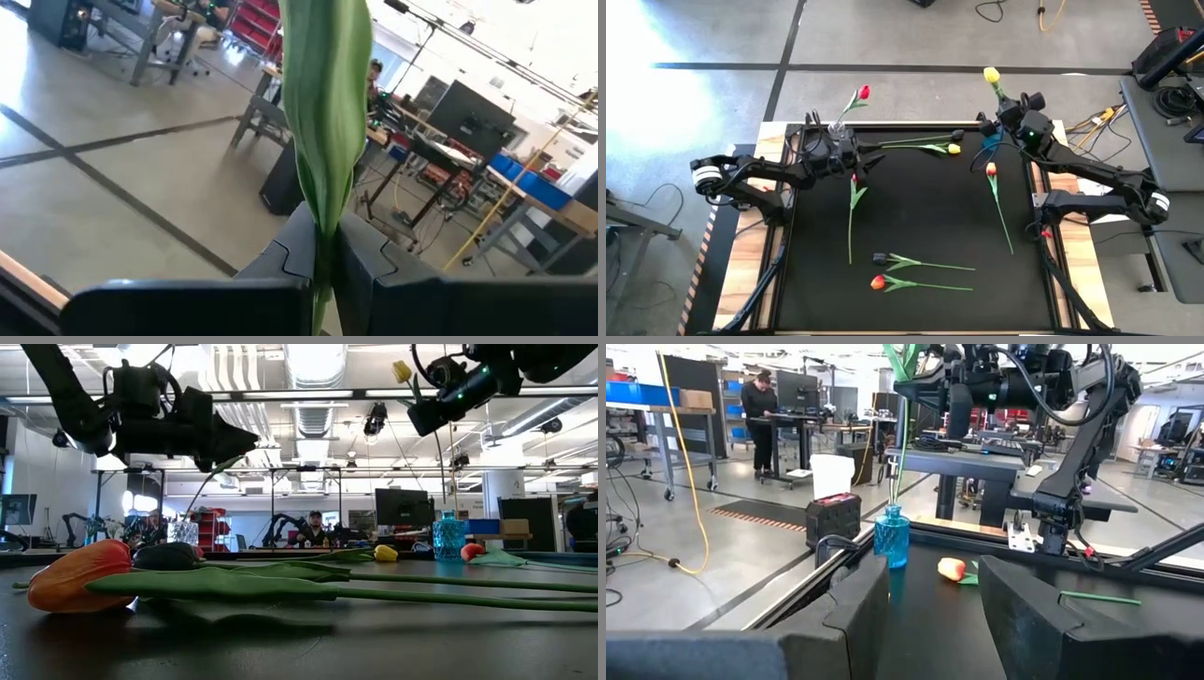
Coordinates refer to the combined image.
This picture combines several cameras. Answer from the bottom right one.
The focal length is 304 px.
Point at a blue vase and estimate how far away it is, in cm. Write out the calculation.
Location: (892, 534)
Endpoints: (890, 568), (892, 505)
Apparent size = sqrt((892 - 890)**2 + (568 - 505)**2) = 63 px
Physical size ~ 11.3 cm
Distance = focal length * physical size / apparent size = 304 * 11.3 / 63 = 54.5 cm
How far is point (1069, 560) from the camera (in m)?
0.587
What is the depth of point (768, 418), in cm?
375.1
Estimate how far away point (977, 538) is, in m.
0.672
